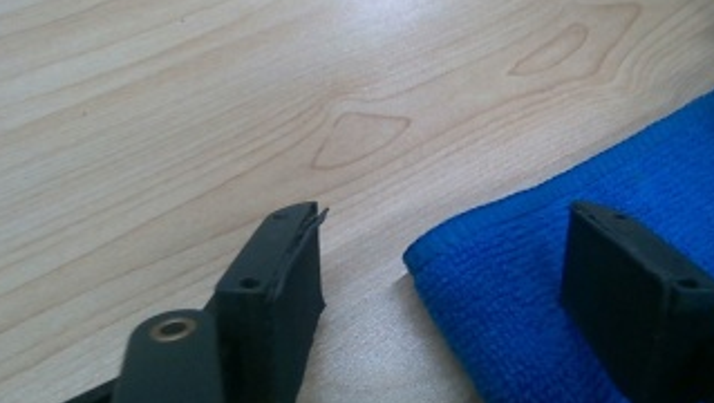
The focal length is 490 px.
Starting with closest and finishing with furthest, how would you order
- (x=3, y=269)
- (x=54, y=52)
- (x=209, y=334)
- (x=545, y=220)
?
1. (x=209, y=334)
2. (x=545, y=220)
3. (x=3, y=269)
4. (x=54, y=52)

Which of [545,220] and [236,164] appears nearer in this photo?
[545,220]

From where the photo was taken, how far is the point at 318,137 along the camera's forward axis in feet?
0.45

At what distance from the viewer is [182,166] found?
5.21 inches

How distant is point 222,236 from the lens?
0.12 m

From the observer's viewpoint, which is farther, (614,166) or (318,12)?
(318,12)

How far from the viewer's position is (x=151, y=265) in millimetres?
119

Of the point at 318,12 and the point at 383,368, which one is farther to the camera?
the point at 318,12

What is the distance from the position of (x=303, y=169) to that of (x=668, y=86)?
11.8 centimetres

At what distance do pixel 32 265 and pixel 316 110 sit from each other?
8.0 cm

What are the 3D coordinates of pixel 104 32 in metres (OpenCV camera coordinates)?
(-0.077, -0.052, 0.155)

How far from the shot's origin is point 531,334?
86mm

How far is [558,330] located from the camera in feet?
0.29

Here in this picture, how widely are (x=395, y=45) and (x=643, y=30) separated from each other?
87mm

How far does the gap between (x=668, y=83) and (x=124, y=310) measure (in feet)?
0.55

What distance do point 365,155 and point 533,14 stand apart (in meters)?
0.08

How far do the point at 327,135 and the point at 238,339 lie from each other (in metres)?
0.08

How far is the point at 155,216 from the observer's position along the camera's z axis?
126 mm

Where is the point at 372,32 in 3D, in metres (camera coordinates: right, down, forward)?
(0.005, -0.054, 0.157)

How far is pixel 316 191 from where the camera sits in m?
0.13

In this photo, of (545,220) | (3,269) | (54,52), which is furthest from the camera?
(54,52)

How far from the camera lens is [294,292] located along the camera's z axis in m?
0.08

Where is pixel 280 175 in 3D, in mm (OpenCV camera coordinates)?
(-20, -7, 131)
